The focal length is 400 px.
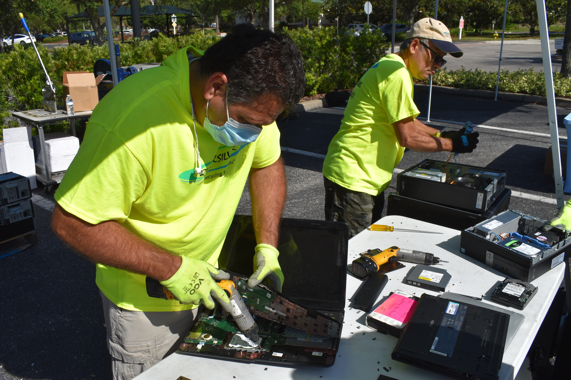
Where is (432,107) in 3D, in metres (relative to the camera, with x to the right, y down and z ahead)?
(3.61, -2.04, 9.74)

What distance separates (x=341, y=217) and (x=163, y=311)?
1.44m

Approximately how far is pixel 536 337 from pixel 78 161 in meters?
2.21

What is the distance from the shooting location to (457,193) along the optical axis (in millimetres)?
2428

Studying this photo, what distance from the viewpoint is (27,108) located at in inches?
255

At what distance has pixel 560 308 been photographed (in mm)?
2037

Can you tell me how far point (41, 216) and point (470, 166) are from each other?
170 inches

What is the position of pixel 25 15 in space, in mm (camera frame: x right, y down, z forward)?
(-13215, -8878, 20156)

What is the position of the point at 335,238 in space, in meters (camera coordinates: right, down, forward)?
(0.21, 0.20, 1.65)

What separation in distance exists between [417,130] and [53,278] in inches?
120

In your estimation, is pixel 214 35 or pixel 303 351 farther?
pixel 214 35

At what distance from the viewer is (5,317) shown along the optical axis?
281 cm

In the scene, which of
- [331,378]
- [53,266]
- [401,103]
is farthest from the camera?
[53,266]

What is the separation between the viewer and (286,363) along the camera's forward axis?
4.33 feet

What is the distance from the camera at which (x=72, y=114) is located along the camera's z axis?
5363 millimetres

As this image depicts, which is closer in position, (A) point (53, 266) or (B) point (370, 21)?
(A) point (53, 266)

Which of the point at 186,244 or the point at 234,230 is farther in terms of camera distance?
the point at 234,230

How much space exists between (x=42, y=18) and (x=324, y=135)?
2314cm

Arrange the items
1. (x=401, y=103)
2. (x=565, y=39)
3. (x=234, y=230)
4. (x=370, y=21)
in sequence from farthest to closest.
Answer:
(x=370, y=21)
(x=565, y=39)
(x=401, y=103)
(x=234, y=230)

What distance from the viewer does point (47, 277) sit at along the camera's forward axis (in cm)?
328

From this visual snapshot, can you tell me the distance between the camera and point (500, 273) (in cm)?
188

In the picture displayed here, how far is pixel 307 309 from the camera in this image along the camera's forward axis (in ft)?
4.43

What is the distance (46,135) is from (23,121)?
4.57ft
